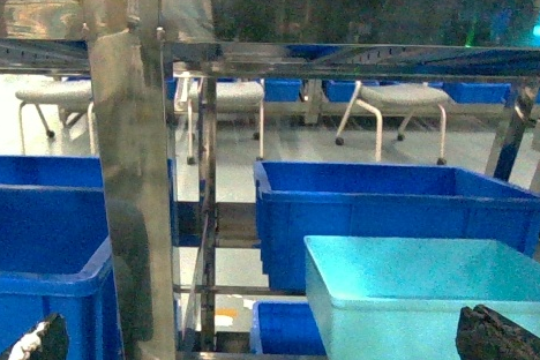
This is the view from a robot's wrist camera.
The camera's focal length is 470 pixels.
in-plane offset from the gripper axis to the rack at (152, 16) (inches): left: 1.6, then up: 1.6
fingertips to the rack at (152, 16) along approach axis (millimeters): 162
